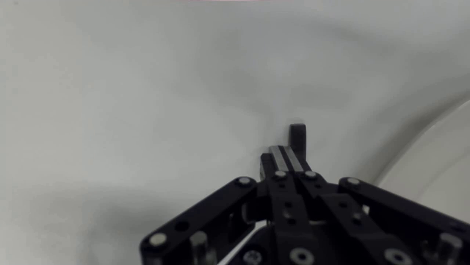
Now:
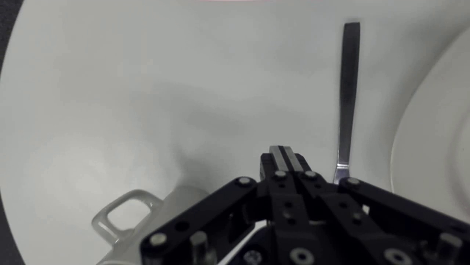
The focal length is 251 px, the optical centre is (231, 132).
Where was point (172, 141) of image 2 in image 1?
[83, 253]
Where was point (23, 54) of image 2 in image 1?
out of view
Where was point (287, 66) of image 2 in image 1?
[230, 166]
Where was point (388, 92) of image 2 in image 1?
hidden
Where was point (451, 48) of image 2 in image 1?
[393, 165]
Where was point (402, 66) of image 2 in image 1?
[345, 169]
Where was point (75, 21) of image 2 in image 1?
out of view
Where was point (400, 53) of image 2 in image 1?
[343, 157]
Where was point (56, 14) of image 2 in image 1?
out of view
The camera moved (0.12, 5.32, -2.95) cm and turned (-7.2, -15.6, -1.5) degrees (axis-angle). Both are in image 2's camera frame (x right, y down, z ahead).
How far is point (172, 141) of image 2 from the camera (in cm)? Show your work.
Match in image 1: (83, 253)
Lens distortion: small
With the camera's turn undone = (83, 253) rotated by (7.2, 15.6, 1.5) degrees = (166, 203)
Parallax in y = 203 - 141 = 62 px
Pixels from centre = 203 - 132 = 71 px
Depth = (focal length * move down - pixels from centre * move ahead) / parallax = (251 * 5.32 - 71 * (-2.95)) / 62 = (1335.32 - (-209.45)) / 62 = 1544.77 / 62 = 24.9 cm
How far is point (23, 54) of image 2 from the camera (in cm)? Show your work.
Match in image 1: out of view, so can't triangulate
Depth by eye: about 25.4 cm
